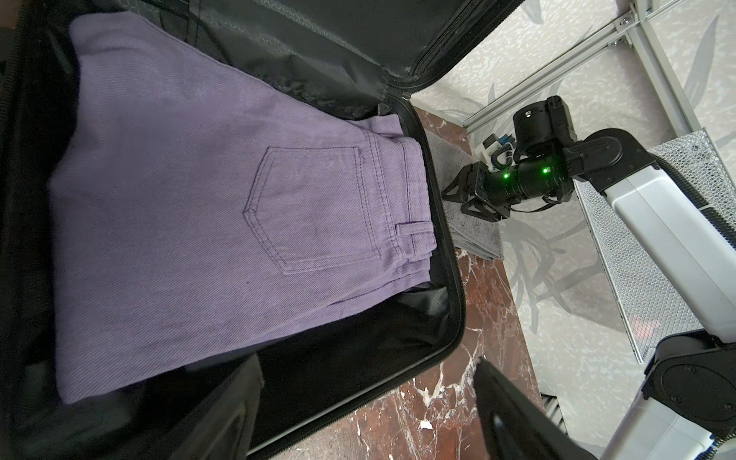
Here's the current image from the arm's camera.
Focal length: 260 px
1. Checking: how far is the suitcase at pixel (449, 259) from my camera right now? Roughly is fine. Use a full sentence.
From the lens, the suitcase at pixel (449, 259) is about 0.34m away.
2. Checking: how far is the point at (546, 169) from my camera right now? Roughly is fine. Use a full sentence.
From the lens, the point at (546, 169) is about 0.37m away.
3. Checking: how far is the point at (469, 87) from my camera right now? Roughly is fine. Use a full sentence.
From the lens, the point at (469, 87) is about 0.65m away.
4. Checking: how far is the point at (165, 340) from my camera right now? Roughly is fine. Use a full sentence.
From the lens, the point at (165, 340) is about 0.16m away.
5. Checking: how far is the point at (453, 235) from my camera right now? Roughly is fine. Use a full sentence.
From the lens, the point at (453, 235) is about 0.54m away.
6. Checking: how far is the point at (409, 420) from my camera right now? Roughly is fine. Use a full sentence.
From the lens, the point at (409, 420) is about 0.36m away.
